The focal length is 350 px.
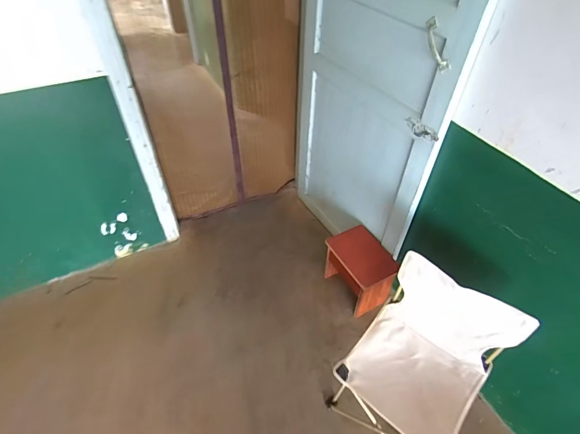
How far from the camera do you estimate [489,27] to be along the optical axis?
2.900ft

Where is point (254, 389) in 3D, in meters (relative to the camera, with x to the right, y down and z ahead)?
(-0.142, 0.695, 1.406)

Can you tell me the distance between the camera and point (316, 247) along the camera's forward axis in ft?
6.953

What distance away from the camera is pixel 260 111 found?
2.663 metres

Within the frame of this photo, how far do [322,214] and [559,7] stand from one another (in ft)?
4.445

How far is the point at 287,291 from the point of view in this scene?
1720 millimetres

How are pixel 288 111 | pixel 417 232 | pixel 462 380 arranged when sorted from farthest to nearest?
pixel 288 111 > pixel 417 232 > pixel 462 380

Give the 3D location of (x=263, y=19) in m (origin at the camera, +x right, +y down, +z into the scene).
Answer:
(-0.169, -1.267, 2.242)

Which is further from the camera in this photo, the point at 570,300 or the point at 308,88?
the point at 308,88

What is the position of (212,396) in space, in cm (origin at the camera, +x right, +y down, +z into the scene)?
(-31.7, 73.1, 142.3)

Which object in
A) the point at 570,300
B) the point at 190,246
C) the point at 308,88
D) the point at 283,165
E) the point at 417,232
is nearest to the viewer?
the point at 570,300

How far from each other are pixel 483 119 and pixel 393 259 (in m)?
0.691

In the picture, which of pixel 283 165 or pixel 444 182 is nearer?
pixel 444 182

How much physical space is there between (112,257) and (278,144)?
1.499 meters

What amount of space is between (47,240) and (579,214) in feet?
6.682

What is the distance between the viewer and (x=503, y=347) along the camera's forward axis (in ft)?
3.428

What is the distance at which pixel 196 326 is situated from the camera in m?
1.659

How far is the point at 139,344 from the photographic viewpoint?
5.235 feet

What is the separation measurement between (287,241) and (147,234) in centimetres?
81.7

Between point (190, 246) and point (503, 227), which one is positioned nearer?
point (503, 227)

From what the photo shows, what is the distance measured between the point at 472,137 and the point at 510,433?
108.3cm

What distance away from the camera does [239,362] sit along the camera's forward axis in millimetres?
1506

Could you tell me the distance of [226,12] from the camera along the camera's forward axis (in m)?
2.304
